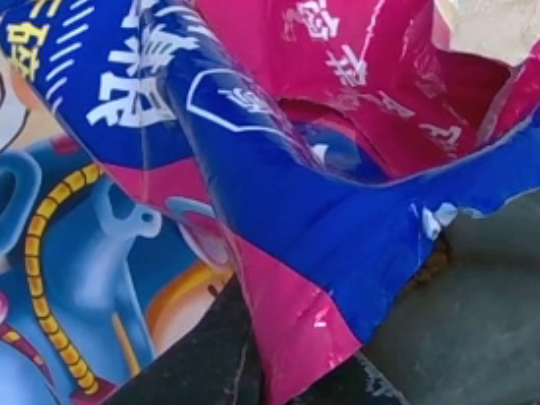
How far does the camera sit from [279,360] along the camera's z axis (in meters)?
0.097

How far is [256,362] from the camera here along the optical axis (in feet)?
0.328

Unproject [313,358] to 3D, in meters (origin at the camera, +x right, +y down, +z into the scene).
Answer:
(0.005, 0.017, 0.096)

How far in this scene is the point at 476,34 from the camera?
451 millimetres

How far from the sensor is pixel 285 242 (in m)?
0.105

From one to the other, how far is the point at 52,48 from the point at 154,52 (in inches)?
0.99

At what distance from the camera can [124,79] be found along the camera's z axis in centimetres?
15.0

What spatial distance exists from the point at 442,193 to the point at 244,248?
0.026 meters

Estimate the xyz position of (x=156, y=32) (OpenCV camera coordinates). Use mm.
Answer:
(-20, -30, 150)

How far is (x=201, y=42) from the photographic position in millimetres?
143

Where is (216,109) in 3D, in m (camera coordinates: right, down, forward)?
(-0.008, -0.014, 0.126)

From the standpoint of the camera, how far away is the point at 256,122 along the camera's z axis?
0.122 m

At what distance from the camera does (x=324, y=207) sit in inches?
4.16

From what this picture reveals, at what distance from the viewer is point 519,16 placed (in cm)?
45.6
